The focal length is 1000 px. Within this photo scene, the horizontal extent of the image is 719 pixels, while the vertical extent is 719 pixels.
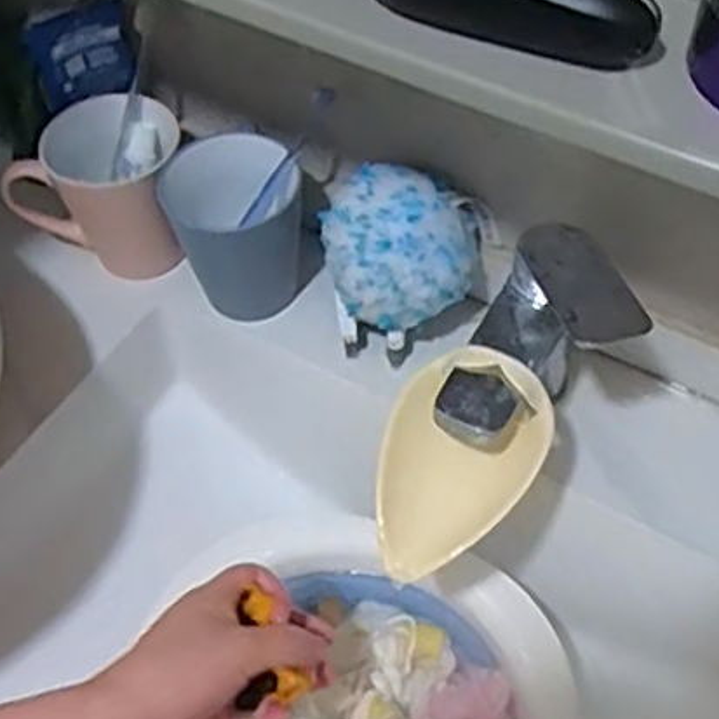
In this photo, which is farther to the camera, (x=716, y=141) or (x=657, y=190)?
(x=657, y=190)

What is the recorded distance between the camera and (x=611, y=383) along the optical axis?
0.66 m

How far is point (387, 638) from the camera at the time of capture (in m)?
0.62

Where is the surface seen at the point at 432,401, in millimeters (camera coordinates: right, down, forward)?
(40, 23, 539)

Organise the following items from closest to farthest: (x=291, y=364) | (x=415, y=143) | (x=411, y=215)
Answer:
(x=411, y=215)
(x=415, y=143)
(x=291, y=364)

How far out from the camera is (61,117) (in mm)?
700

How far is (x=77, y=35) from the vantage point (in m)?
0.69

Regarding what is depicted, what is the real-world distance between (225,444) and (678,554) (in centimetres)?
34.4

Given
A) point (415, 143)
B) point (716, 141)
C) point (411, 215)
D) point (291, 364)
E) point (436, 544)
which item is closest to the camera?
point (716, 141)

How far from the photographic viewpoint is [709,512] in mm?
640

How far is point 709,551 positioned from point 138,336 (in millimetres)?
414

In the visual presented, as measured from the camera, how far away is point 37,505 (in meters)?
0.67

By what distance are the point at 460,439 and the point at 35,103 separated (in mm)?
475

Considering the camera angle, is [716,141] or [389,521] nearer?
[716,141]

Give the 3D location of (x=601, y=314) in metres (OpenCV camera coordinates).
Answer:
(0.125, -0.023, 0.511)

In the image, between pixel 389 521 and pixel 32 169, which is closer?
pixel 389 521

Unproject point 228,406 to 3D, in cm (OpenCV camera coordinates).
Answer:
(-9.9, 3.6, 77.1)

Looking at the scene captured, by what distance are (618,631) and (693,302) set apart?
221 millimetres

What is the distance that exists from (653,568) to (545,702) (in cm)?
12.0

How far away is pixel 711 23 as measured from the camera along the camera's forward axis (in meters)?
0.40

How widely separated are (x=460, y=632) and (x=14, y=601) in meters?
0.29

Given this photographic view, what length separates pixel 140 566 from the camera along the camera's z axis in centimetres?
78.7

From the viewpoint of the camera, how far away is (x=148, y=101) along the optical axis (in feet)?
2.32
